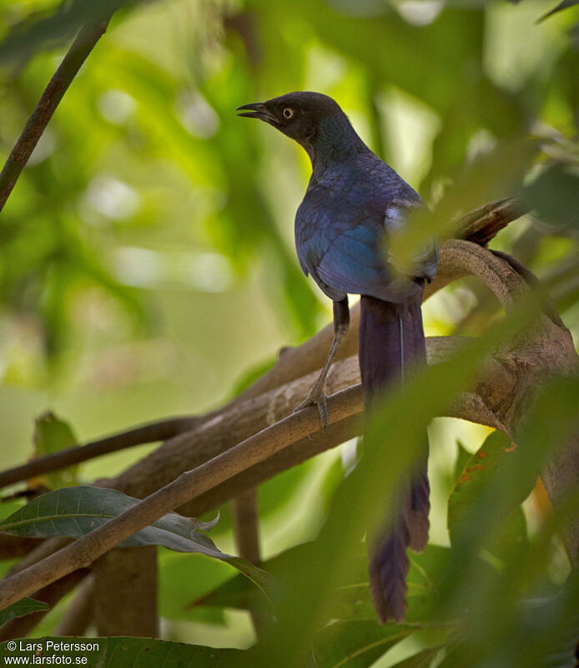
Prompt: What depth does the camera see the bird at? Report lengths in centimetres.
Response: 54.7 cm

